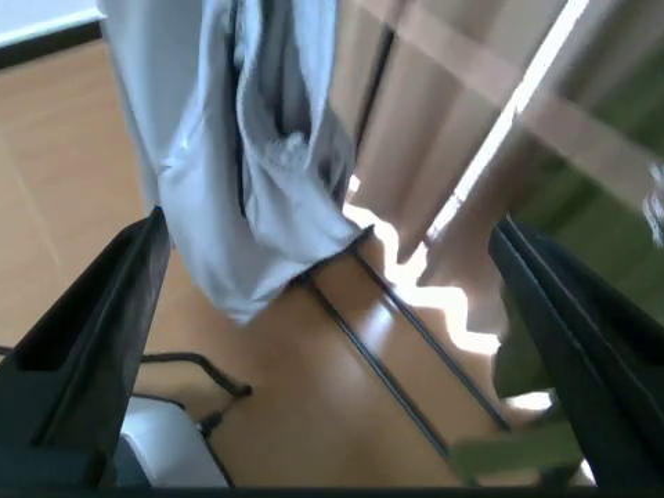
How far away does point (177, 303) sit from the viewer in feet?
3.555

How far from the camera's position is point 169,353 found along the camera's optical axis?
1.017 metres

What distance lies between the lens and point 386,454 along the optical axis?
38.58 inches

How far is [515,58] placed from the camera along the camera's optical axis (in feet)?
2.250

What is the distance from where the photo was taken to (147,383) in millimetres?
977

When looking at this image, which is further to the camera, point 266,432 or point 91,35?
point 91,35

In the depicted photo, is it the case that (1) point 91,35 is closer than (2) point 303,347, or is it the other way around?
(2) point 303,347

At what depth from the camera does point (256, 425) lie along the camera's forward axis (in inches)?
38.27

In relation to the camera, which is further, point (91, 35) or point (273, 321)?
point (91, 35)

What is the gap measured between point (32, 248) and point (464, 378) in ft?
3.779

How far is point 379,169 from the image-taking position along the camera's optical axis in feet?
3.670

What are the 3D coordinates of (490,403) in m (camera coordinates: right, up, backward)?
(0.364, -0.358, -1.066)

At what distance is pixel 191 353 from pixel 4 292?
516mm

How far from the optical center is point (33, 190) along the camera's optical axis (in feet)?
4.007

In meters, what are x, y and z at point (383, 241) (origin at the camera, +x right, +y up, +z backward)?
(0.137, 0.020, -1.235)

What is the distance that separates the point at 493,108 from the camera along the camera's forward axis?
746 millimetres

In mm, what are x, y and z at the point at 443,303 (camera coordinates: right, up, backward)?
(281, -140, -1171)

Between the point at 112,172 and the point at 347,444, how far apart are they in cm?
99.7

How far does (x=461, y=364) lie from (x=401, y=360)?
144mm

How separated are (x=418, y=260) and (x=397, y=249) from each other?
62mm

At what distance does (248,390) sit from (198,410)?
0.116 meters
